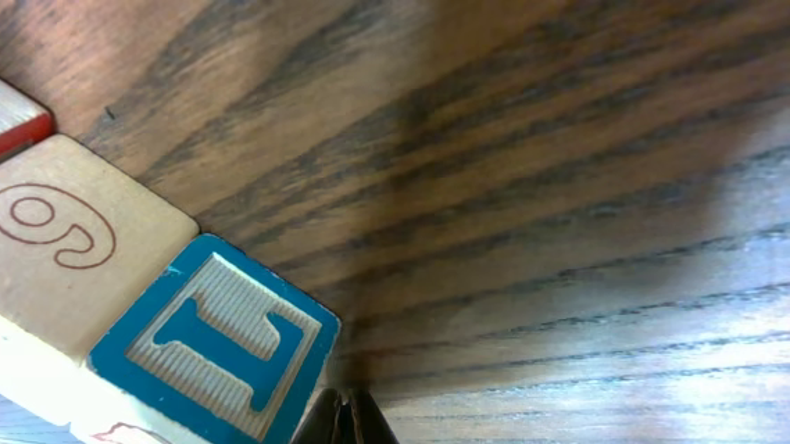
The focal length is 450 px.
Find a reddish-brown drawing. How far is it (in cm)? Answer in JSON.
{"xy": [125, 434], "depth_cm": 6.8}
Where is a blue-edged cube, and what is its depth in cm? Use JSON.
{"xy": [204, 365], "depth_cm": 6.5}
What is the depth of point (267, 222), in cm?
7.4
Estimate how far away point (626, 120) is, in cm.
4.8
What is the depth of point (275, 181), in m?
0.07
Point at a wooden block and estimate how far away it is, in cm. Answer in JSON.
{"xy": [42, 244], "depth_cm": 6.3}
